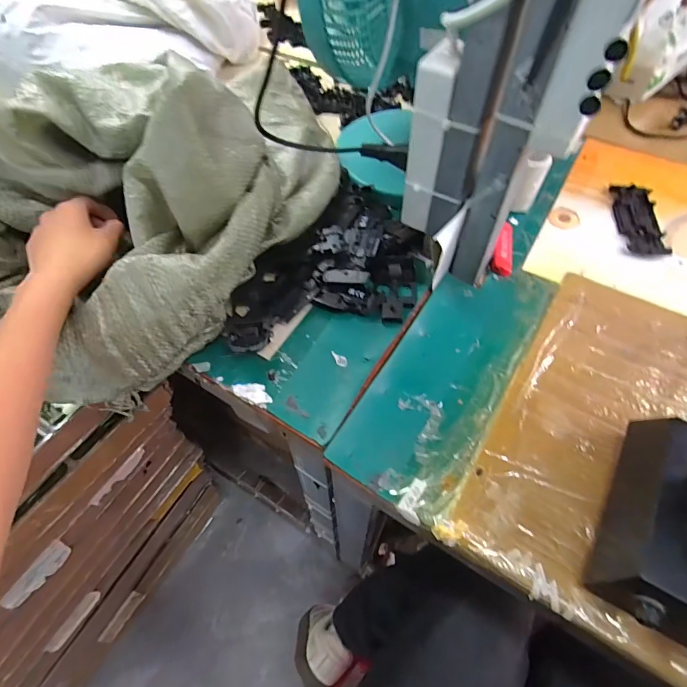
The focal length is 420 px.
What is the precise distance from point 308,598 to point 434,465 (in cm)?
83.0

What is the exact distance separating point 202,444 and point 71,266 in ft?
2.107

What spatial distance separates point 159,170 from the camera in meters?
0.326

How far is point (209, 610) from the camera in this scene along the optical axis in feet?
3.118

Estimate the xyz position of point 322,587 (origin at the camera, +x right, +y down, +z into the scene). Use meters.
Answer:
(-0.050, 0.591, 1.009)

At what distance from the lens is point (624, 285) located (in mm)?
448

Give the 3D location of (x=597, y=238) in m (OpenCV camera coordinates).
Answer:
(0.294, -0.121, 0.481)

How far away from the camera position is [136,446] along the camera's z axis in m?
0.639

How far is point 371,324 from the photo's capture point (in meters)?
0.413

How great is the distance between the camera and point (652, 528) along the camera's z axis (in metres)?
0.274

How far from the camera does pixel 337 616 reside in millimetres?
748

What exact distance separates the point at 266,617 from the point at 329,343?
84.0 centimetres

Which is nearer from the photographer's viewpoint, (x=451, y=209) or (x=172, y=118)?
(x=172, y=118)

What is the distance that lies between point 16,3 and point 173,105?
414 millimetres

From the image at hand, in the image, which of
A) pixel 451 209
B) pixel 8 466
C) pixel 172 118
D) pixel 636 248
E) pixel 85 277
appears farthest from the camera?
pixel 636 248

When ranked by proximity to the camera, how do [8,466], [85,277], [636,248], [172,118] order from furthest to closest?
1. [636,248]
2. [85,277]
3. [172,118]
4. [8,466]

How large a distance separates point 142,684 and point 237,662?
0.194 m

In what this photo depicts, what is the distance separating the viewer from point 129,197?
1.181 ft

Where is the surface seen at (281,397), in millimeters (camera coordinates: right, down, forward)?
(-56, 49, 374)

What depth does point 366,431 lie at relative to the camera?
35.9 cm

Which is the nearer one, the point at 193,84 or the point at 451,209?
the point at 193,84

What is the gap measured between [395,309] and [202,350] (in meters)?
0.192

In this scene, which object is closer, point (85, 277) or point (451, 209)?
point (85, 277)
